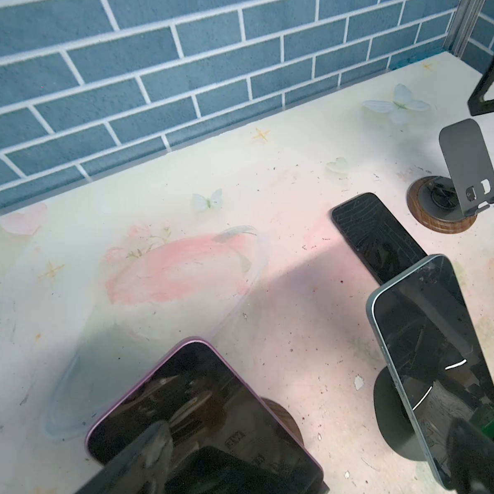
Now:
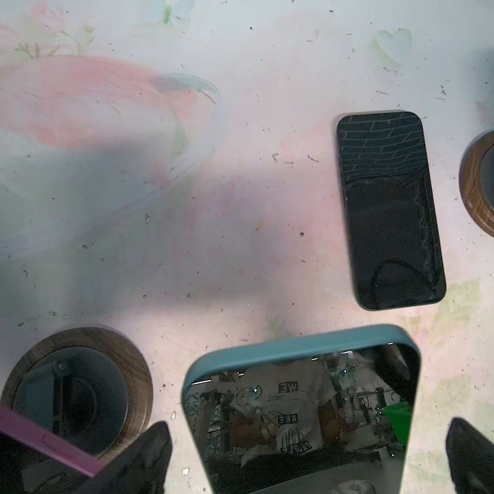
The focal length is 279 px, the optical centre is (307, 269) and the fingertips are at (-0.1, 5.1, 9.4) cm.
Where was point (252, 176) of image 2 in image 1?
[296, 263]
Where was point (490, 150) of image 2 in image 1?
[419, 192]
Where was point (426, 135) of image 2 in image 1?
[381, 200]
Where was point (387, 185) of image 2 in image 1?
[375, 233]
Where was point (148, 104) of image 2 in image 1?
[217, 252]
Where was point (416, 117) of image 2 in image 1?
[371, 193]
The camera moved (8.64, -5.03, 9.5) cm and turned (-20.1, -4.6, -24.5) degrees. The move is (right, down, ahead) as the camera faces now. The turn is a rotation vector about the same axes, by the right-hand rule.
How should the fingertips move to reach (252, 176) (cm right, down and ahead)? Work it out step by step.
Same point in image 1: (296, 263)
Lens distortion: small
With the camera's turn undone = (296, 263) rotated by (20.1, 4.6, 24.5) degrees = (344, 164)
Disparity in x = 344 - 252 = 92 px
Pixels from centre = 344 - 307 = 37 px
Depth = (focal length · move right - pixels from centre · move ahead) / disparity = (279 · 8.64 - 37 · 9.5) / 92 = (2410.56 - 351.5) / 92 = 2059.06 / 92 = 22.4 cm
Right of the camera ≈ -4.4 cm
Down from the camera ≈ -7.0 cm
From the fingertips = (right, down, depth) - fingertips = (-4.4, -7.0, 22.4) - (-0.1, 5.1, 9.4) = (-4.3, -12.1, 13.0) cm
Between the fingers? no
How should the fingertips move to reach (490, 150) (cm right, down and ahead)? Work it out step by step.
Same point in image 1: (419, 192)
Lens distortion: small, but non-square pixels can throw off triangulation
Estimated depth ≈ 23.5 cm
Right of the camera ≈ 15.5 cm
Down from the camera ≈ -9.5 cm
From the fingertips = (right, down, depth) - fingertips = (15.5, -9.5, 23.5) - (-0.1, 5.1, 9.4) = (15.6, -14.6, 14.1) cm
Between the fingers? no
